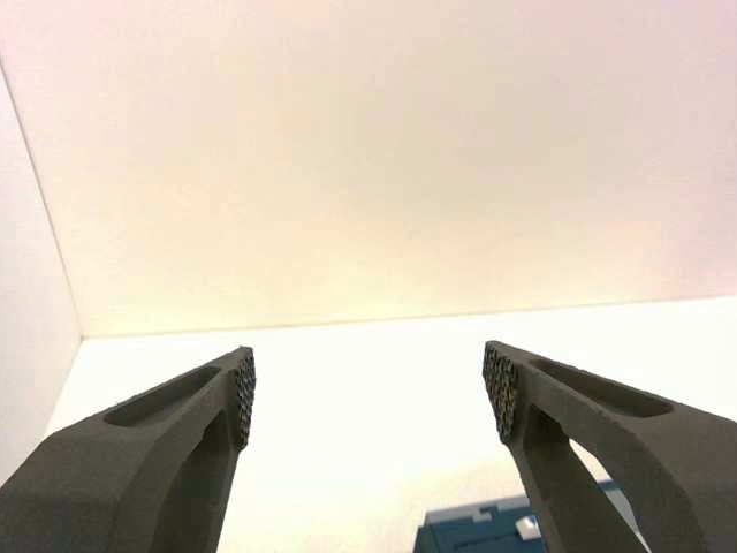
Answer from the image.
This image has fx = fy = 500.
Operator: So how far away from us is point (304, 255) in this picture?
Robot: 68.3 centimeters.
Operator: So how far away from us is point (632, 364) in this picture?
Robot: 72.2 centimeters.
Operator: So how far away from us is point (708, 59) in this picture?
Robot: 64.7 centimeters.
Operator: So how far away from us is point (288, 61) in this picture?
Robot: 54.8 centimeters.
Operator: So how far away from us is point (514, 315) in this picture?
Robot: 80.3 centimeters.
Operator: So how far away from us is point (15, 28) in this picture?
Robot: 47.9 centimeters.
